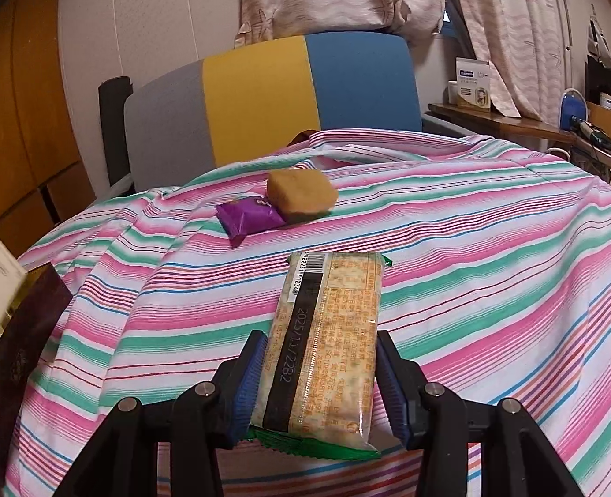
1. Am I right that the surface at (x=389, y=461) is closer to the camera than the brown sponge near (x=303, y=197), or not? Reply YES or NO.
YES
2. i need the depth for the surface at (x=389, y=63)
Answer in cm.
76.9 cm.
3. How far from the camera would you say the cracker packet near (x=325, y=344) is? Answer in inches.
Depth: 4.1 in.
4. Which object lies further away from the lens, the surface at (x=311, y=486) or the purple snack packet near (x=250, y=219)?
The purple snack packet near (x=250, y=219), it's more distant.
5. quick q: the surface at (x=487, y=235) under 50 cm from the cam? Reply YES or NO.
YES
